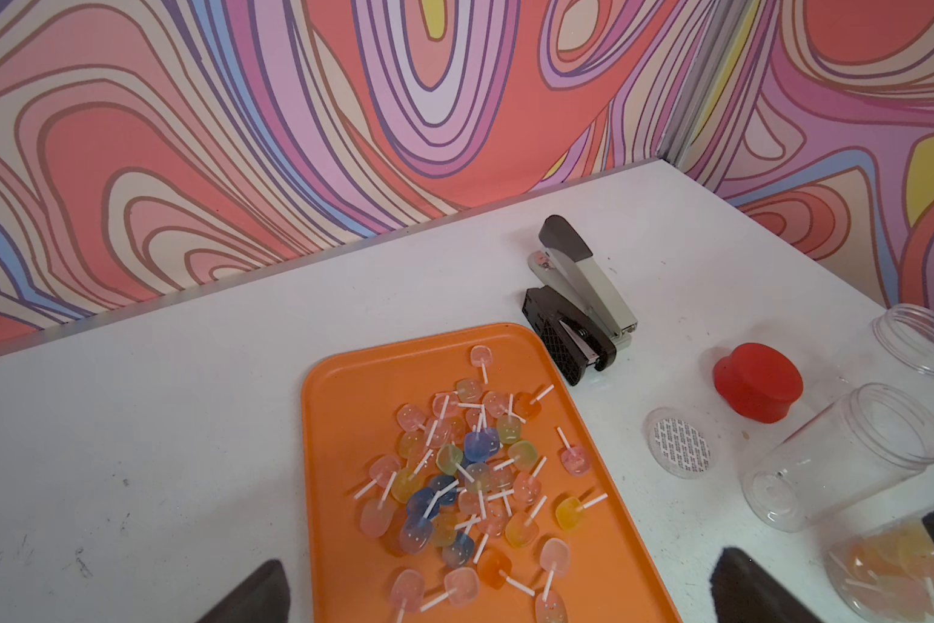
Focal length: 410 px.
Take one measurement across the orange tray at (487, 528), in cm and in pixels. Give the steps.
True size ≈ 23.2 cm
Opposite edges: (310, 538), (630, 520)
Size in pixels = √((630 - 310)² + (538 - 520)²) = 321 px
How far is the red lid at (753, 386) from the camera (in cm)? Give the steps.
True size ≈ 7.2 cm
Opposite edges: (732, 408), (784, 356)
Size in pixels = √((784 - 732)² + (408 - 356)²) = 74 px
Distance from the camera = focal length × true size / size in pixels = 410 × 7.2 / 74 = 39.9 cm
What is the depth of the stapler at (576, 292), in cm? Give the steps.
True size ≈ 9.0 cm
Opposite edges: (530, 323), (604, 274)
Size in pixels = √((604 - 530)² + (323 - 274)²) = 89 px
Distance from the camera = focal length × true size / size in pixels = 410 × 9.0 / 89 = 41.5 cm
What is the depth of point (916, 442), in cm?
24.3
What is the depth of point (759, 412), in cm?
37.8
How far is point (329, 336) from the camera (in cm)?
39.2
